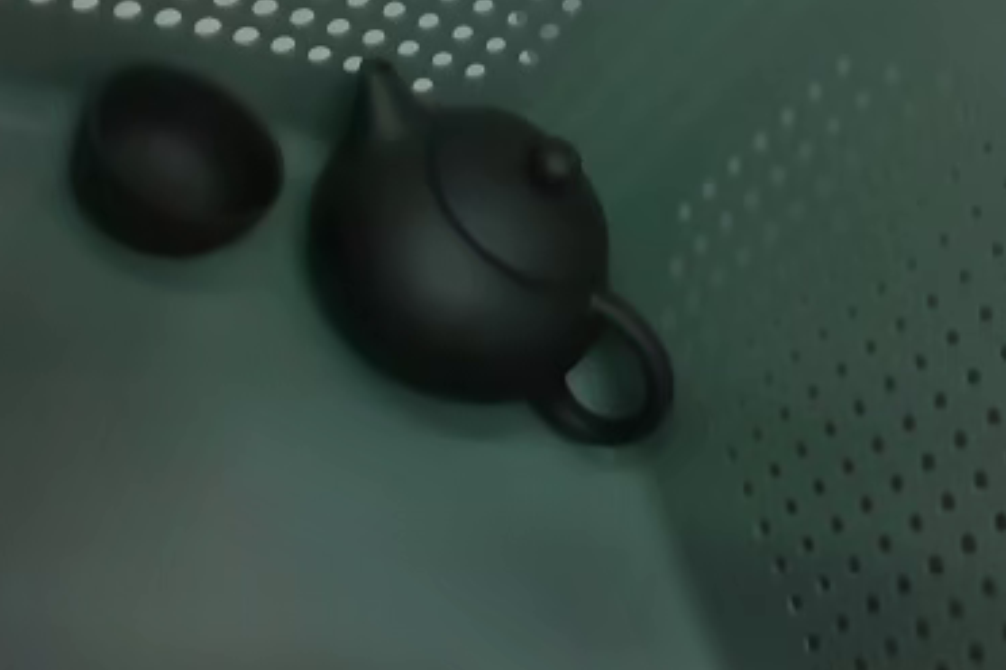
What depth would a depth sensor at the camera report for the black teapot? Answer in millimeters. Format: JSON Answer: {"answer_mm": 382}
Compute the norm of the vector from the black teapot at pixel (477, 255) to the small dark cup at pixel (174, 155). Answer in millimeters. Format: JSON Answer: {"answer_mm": 73}
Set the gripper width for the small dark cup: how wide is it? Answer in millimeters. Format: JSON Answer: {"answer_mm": 44}
